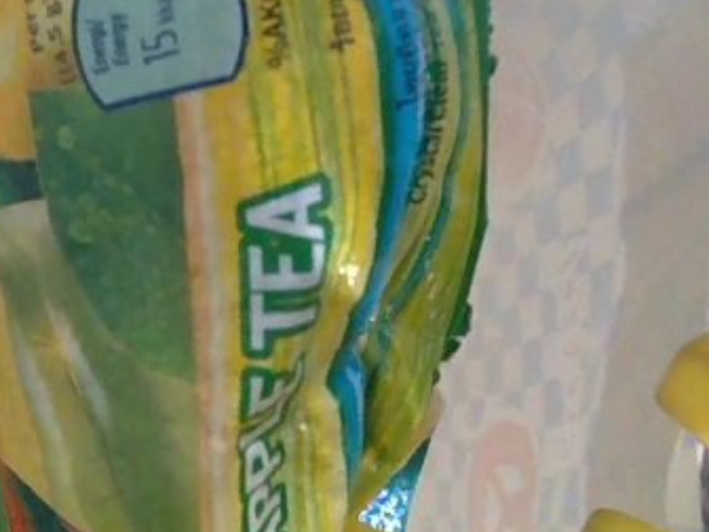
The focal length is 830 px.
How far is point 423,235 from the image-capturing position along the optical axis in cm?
7.1

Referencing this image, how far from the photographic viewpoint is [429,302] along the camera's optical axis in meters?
0.076

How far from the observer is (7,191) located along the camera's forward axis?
0.062m

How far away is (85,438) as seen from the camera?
63 mm

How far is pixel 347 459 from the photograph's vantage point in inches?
2.59

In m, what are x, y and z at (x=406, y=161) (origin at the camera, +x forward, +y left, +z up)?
(0.063, -0.004, 0.008)

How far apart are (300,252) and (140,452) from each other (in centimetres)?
2.0

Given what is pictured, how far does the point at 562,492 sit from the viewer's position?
0.338 m

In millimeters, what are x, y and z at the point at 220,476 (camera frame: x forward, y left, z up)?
(59, 10, -15)

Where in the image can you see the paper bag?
(621,167)

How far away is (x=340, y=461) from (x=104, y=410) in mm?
19

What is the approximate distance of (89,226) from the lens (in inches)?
2.34

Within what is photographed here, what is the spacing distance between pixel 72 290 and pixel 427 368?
34 mm

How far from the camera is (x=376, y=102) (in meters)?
0.059

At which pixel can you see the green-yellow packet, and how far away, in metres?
(197, 167), 0.056 metres

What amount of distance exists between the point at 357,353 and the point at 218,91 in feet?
0.077
